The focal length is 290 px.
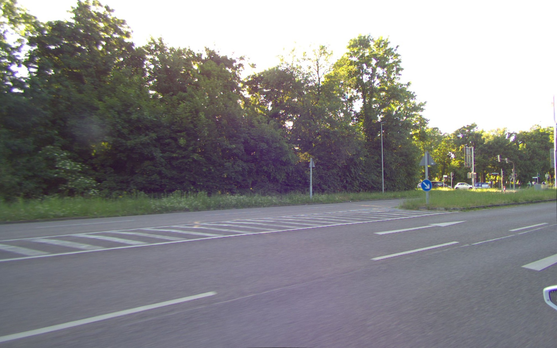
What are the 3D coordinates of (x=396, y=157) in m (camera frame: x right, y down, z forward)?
(15.05, -2.29, 37.22)

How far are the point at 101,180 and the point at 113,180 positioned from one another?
87 centimetres

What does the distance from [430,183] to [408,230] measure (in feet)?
24.4

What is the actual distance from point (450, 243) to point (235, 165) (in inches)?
734

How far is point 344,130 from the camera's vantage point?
29270mm

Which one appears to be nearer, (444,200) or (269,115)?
(444,200)

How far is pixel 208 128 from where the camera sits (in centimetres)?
2184

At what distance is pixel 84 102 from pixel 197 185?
10631 millimetres

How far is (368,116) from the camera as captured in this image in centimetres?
3871

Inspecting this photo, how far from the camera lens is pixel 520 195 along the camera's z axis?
61.3ft

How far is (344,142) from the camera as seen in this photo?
29.7 m

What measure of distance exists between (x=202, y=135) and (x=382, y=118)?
24694 millimetres

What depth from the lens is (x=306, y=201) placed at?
22.1 meters

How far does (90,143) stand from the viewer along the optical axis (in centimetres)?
2100

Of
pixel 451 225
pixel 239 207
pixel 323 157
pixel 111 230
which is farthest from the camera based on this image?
pixel 323 157

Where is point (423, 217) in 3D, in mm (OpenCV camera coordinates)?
(5464, 1529, 10933)

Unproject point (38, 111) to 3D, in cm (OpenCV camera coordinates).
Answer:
(-1597, -410, 1881)

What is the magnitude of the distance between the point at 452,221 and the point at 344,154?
19985 mm

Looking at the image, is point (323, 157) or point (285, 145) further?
point (323, 157)

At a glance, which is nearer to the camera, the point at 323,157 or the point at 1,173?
the point at 1,173

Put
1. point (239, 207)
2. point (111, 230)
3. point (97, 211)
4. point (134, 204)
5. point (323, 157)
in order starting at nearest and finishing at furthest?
point (111, 230), point (97, 211), point (134, 204), point (239, 207), point (323, 157)

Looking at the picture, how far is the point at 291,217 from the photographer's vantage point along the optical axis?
10933 mm

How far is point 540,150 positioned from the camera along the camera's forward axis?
79.8 m
